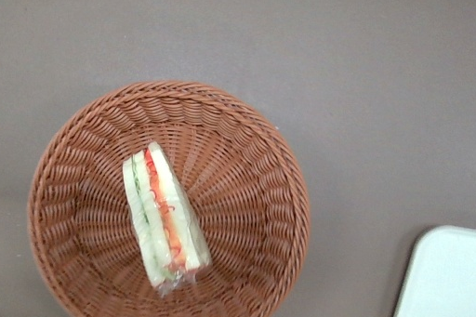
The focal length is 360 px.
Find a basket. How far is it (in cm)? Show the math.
Location: (91, 159)
Edge pixels: (29, 218), (309, 218)
Apparent span = 309 - 29 = 280 px
Real span: about 28.9 cm
Distance = focal length * real span / apparent span = 360 * 28.9 / 280 = 37.2 cm
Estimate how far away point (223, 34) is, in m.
0.388
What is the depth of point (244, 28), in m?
0.386
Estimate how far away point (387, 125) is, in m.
0.402
